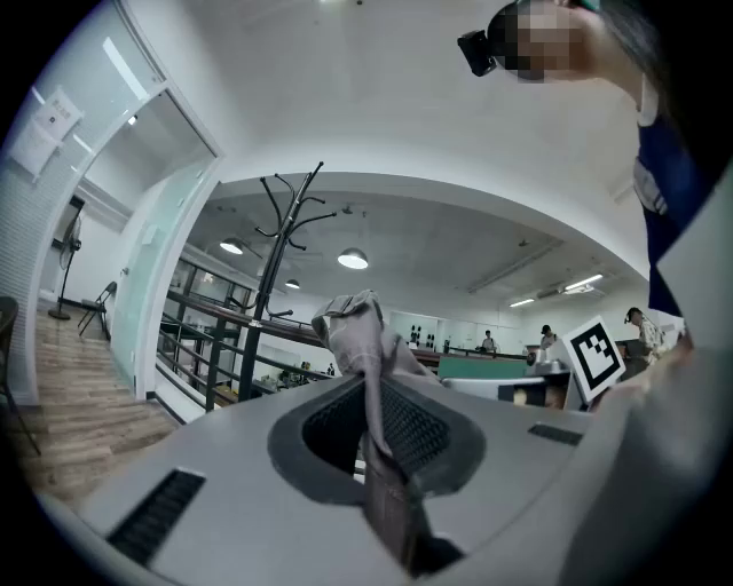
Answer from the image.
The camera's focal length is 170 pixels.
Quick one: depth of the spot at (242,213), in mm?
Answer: About 3410 millimeters.
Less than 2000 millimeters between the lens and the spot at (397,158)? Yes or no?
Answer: Yes
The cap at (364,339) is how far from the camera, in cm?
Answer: The cap at (364,339) sits about 11.2 centimeters away.
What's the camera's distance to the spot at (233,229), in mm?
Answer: Roughly 3893 millimeters from the viewpoint.
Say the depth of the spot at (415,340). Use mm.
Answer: The camera is 6994 millimeters from the spot at (415,340).
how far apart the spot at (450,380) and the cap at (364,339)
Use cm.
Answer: I'd say 12.5 centimeters.
